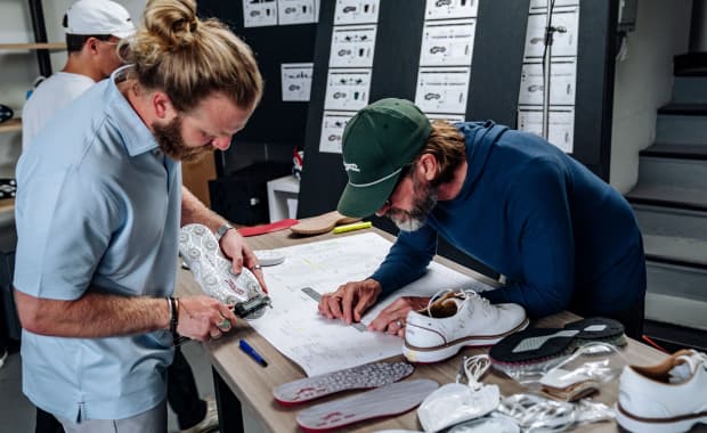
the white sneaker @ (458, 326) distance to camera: 1.80 meters
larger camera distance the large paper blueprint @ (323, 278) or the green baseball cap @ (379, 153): the large paper blueprint
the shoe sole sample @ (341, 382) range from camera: 1.72 meters
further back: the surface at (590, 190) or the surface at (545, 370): the surface at (590, 190)
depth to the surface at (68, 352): 1.89 meters
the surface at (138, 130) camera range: 1.79 meters
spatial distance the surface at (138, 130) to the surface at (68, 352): 0.49 meters
